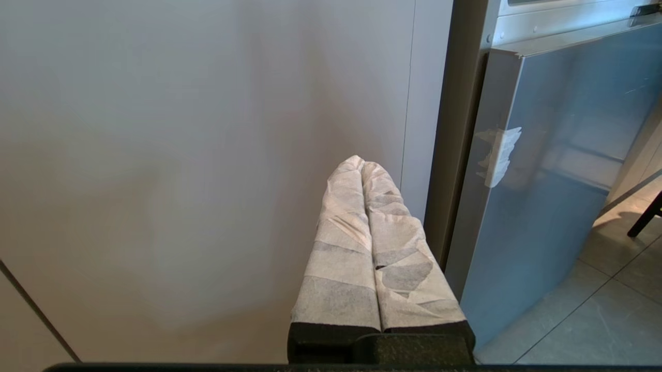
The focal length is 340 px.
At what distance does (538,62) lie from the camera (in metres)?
0.434

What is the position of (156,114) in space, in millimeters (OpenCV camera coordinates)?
(-156, -67, 299)

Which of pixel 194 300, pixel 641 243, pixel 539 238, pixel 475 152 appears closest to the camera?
pixel 194 300

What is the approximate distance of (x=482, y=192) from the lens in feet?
1.758

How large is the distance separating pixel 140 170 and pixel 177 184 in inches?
1.43

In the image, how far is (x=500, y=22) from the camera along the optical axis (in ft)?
1.532

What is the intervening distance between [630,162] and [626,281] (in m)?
0.427

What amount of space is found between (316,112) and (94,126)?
215mm

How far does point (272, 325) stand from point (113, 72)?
410mm

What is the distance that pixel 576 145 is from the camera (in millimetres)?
625

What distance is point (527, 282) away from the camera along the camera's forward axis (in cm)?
85.2

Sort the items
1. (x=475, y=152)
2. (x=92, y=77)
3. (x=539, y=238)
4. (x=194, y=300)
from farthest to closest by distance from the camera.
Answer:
1. (x=539, y=238)
2. (x=475, y=152)
3. (x=194, y=300)
4. (x=92, y=77)

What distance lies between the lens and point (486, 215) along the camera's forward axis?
1.824ft

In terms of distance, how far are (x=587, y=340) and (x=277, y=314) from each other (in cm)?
93.2

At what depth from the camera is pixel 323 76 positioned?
1.226ft

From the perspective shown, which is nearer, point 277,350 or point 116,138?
point 116,138

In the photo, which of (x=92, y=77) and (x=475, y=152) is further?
(x=475, y=152)

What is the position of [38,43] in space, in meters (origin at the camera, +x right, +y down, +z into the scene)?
(-0.208, -0.103, 0.236)

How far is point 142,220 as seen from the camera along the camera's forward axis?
33.6 cm

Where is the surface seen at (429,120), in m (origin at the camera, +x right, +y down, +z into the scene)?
(0.148, -0.105, 0.512)

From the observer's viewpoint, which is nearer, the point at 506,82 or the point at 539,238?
the point at 506,82

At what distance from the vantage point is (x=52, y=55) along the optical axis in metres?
0.243

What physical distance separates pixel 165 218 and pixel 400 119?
325mm
